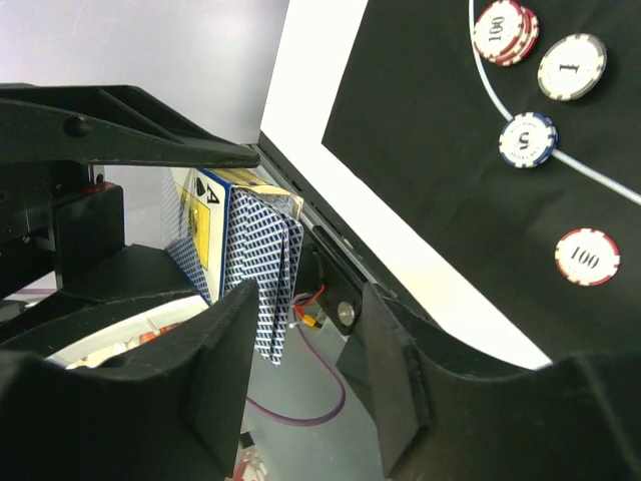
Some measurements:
Question: From the camera's viewpoint, is the protruding cards at column 265, row 271 closer in than the surface at column 462, row 69?
Answer: Yes

Question: distance from camera to the surface at column 585, row 122? (in millimetres) Tell me briefly.
Answer: Depth: 268 mm.

Question: What is the depth separation between the surface at column 416, row 455 and the surface at column 78, row 264, the farther of the two? (in millimetres) Tell me briefly.
Answer: The gap is 123 mm.

Question: farther from camera: the surface at column 215, row 295 than the surface at column 367, row 247?
Answer: No

Question: Tell me how far into the scene the surface at column 158, row 63 sits, measured from the camera. (in millimetres) Tell me briefly.
Answer: It's 561 mm away.

Question: dist the surface at column 215, row 295 to the protruding cards at column 265, row 271? (in millimetres) Tell me briefly.
Answer: About 47 mm apart.

